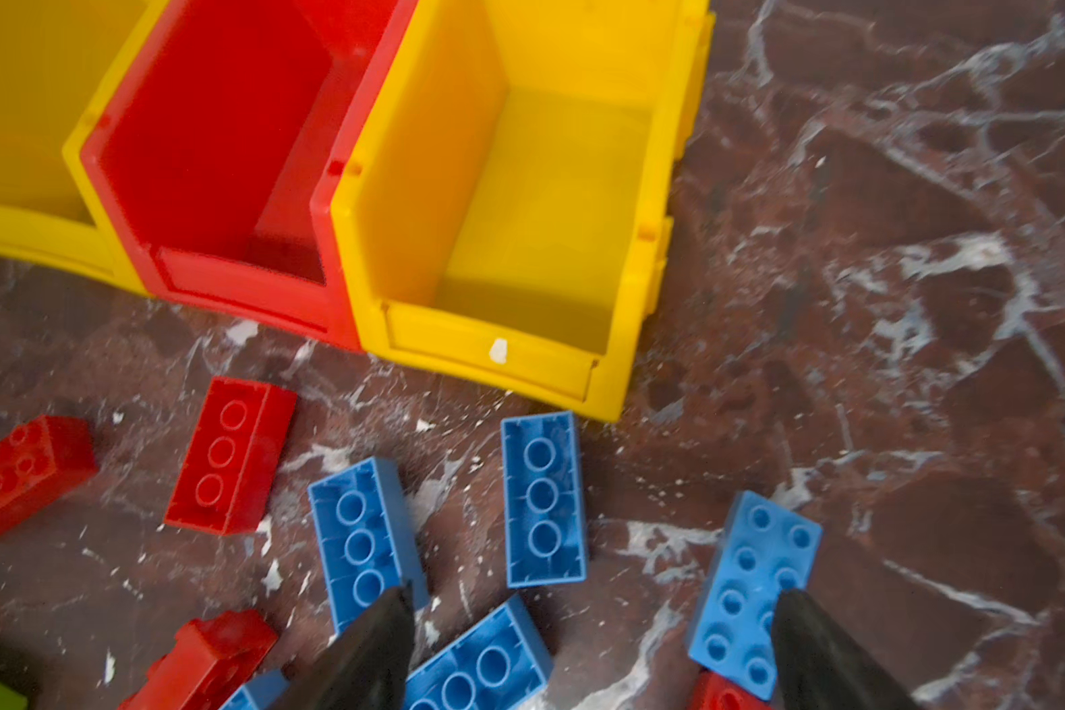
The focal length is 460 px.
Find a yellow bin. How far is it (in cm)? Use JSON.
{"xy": [502, 223], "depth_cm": 24.8}
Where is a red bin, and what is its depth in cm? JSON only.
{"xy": [223, 136], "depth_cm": 23.9}
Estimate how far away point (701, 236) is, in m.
0.240
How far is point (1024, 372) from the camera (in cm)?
20.7
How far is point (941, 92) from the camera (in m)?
0.248
